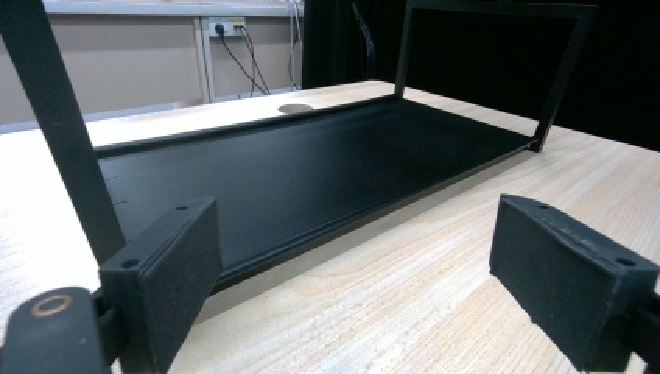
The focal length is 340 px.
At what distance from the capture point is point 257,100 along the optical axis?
0.422m

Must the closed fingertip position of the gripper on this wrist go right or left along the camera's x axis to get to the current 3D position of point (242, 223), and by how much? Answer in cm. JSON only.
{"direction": "left", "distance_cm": 5.6}

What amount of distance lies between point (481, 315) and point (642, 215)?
0.165m

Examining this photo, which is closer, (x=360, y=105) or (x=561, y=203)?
(x=561, y=203)

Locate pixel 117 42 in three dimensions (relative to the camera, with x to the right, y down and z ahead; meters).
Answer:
(-0.761, -0.520, 1.203)

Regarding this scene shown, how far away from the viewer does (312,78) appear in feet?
5.583

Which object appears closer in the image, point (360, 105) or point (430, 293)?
point (430, 293)

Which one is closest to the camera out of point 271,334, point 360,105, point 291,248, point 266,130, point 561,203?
point 271,334

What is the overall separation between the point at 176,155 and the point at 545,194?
0.267m

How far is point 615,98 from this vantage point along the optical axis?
2.098 feet

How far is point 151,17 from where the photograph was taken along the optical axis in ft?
4.050

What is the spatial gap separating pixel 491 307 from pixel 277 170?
0.154m

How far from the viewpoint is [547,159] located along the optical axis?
11.58 inches

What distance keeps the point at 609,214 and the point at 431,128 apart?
0.535 ft

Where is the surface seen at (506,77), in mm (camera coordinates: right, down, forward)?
(364, -228, 692)

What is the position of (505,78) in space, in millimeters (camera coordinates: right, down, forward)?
(363, -226, 696)

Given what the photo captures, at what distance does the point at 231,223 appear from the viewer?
0.178m

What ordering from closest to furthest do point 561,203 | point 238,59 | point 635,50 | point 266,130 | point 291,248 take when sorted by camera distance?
point 291,248 → point 561,203 → point 266,130 → point 635,50 → point 238,59

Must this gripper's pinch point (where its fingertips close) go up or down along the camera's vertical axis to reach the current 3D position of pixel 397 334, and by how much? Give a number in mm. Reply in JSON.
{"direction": "down", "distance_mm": 48}

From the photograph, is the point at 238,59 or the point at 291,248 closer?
the point at 291,248

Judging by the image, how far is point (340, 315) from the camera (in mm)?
135

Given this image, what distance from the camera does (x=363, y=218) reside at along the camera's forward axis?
0.185 meters

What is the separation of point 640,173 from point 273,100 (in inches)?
14.76

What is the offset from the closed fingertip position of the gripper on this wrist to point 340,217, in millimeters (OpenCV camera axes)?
(-4, 9, 75)

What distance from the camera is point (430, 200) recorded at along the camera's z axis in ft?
0.722

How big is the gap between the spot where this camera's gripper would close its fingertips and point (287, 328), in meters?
0.055

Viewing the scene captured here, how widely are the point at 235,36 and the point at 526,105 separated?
1234 millimetres
